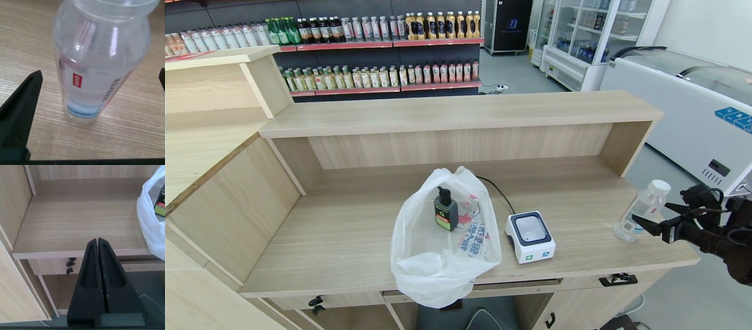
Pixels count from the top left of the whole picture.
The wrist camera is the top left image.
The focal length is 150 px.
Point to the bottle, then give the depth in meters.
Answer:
(98, 59), 0.076 meters

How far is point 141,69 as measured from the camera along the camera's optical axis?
266 millimetres

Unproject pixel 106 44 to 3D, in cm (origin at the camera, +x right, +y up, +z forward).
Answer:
(1.2, 1.9, 7.2)

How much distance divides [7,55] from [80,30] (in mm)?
220

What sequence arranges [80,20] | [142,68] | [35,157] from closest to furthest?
[80,20] → [35,157] → [142,68]

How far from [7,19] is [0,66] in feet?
0.330

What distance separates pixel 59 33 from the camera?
0.081 meters

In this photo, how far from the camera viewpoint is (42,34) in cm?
27.7

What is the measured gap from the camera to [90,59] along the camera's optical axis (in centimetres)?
7.7

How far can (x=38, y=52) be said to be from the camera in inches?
10.27

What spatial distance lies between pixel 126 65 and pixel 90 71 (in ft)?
0.065

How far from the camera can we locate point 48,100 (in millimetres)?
228

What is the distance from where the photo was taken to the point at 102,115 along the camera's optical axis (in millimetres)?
226

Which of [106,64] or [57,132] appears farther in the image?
[57,132]

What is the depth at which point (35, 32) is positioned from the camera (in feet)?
0.910

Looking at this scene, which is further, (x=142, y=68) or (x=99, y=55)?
(x=142, y=68)

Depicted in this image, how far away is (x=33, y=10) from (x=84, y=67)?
27.5 centimetres

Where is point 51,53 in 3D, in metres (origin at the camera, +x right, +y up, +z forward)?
(-0.054, 0.050, 0.262)
